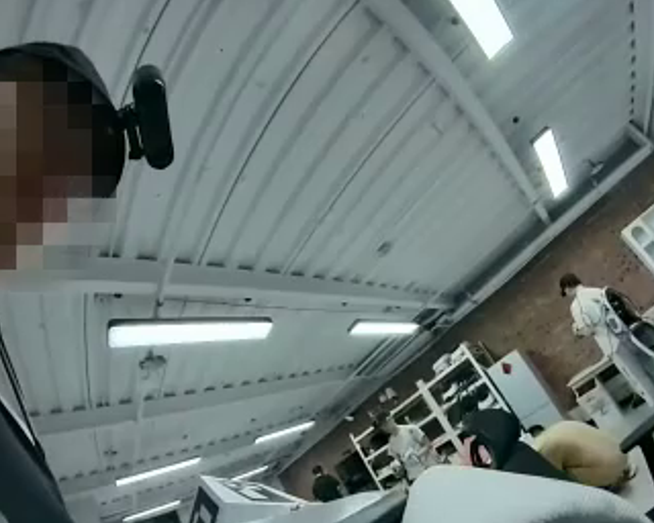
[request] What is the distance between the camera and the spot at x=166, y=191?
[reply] Roughly 191.1 centimeters
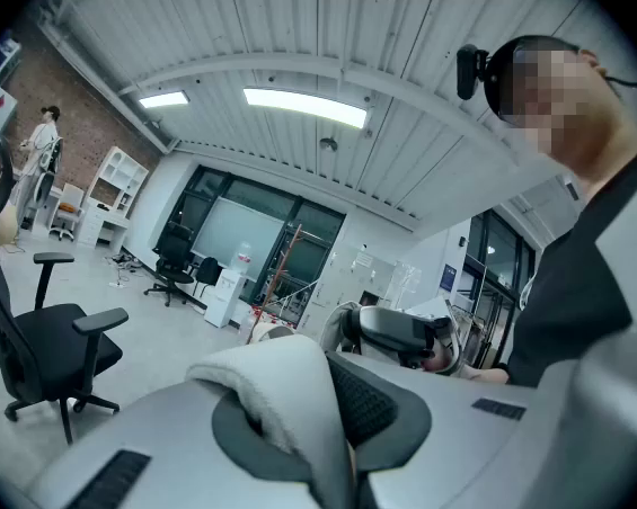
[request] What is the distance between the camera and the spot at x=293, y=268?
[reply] Roughly 320.6 centimeters
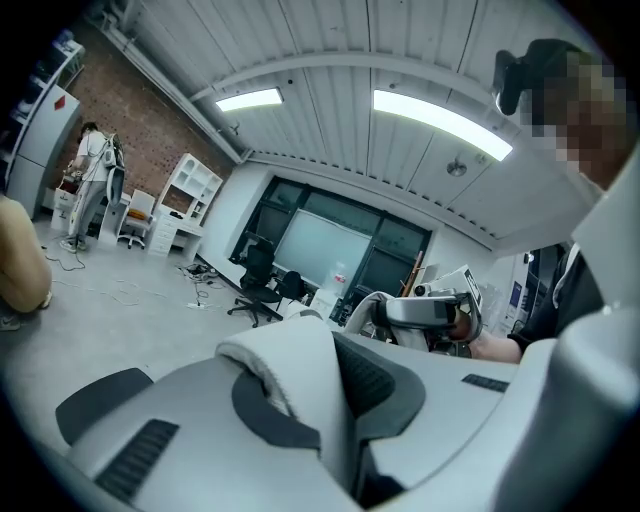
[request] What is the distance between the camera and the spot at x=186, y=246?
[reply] Roughly 285.8 centimeters
